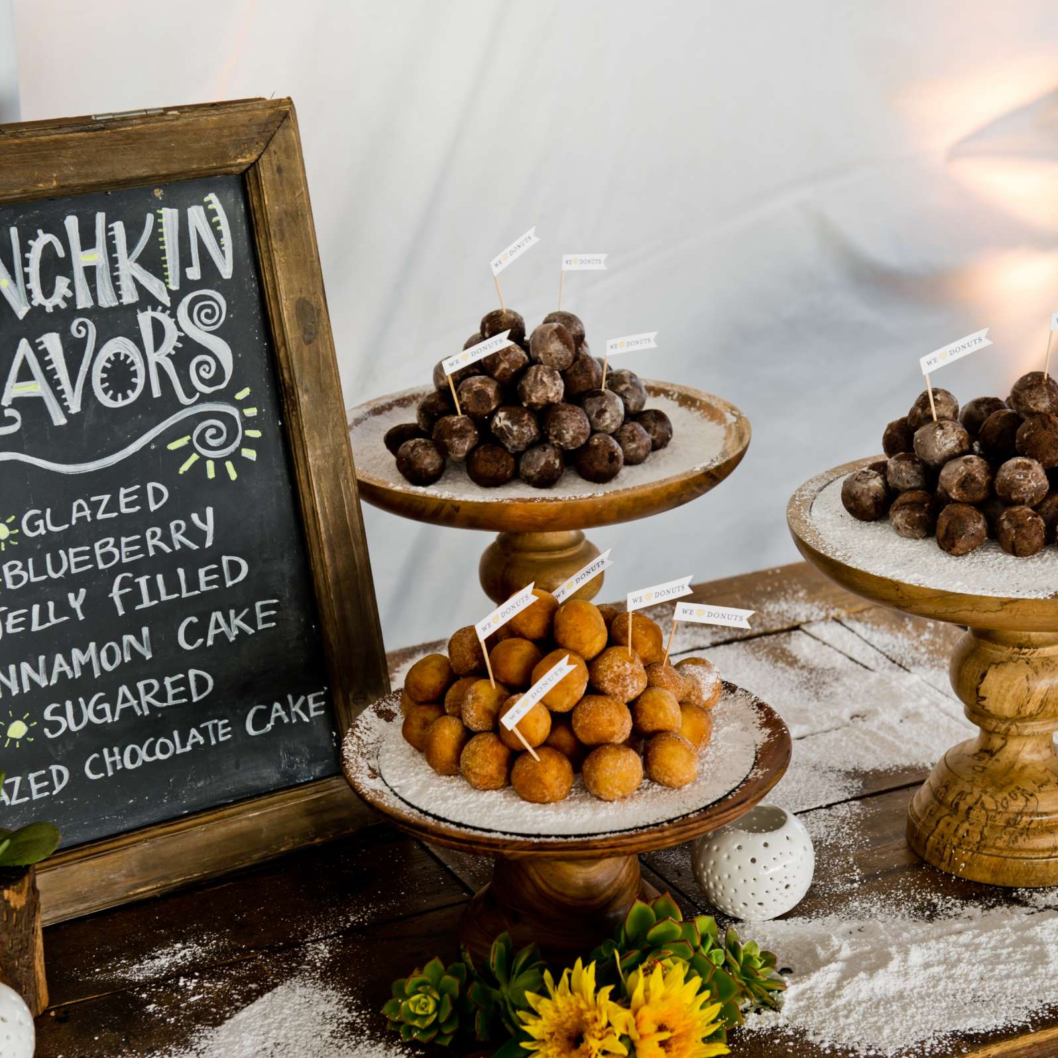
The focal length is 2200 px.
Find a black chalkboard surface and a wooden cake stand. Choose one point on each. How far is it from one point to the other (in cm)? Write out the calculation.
Black chalkboard surface: at (90, 502), depth: about 121.8 cm
Wooden cake stand: at (1021, 705), depth: about 123.8 cm
Difference in the image plane: about 53.2 cm
Depth difference = 123.8 - 121.8 = 2.0 cm
Total distance = sqrt(difference in the image plane^2 + depth difference^2) = sqrt(53.2^2 + 2.0^2) = 53.2 cm
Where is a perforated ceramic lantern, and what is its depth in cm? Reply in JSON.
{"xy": [755, 864], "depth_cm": 119.9}
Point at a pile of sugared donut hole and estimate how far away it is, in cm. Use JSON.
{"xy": [1019, 476], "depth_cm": 120.6}
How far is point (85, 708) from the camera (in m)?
1.23
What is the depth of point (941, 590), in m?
1.16
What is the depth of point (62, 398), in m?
1.20
